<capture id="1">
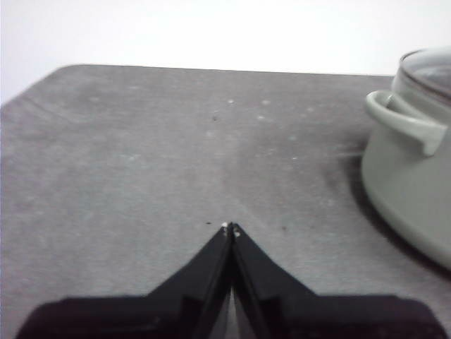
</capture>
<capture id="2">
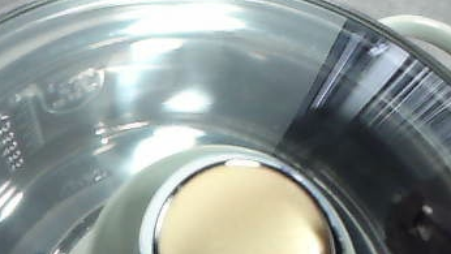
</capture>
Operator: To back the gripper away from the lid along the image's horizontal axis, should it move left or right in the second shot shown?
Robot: right
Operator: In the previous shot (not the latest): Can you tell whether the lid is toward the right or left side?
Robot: right
